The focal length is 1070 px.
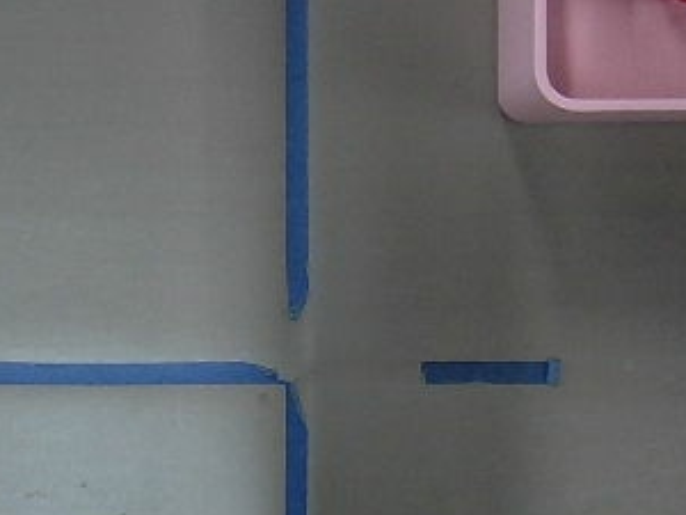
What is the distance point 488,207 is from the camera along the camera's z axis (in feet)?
1.564

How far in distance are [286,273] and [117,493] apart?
0.405 ft

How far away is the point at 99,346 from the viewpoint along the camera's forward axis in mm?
468

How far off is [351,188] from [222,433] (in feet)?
0.400

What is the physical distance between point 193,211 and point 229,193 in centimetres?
1.8

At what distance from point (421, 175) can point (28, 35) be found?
18.3 cm

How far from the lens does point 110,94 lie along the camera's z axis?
46.5cm

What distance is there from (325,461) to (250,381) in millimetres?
49

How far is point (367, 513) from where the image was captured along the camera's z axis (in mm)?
477

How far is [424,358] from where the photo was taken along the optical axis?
18.79 inches

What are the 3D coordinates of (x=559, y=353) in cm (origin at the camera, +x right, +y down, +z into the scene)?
(9.5, 4.3, 48.1)

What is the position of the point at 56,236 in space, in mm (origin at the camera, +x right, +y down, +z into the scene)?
(-127, -9, 466)

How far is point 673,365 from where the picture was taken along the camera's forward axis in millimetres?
484

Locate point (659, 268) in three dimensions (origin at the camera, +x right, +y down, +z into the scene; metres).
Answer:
(0.138, 0.005, 0.482)

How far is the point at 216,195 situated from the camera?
18.48 inches

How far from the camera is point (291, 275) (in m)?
0.472

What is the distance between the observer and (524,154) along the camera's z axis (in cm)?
47.7

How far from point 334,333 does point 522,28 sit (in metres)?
0.154
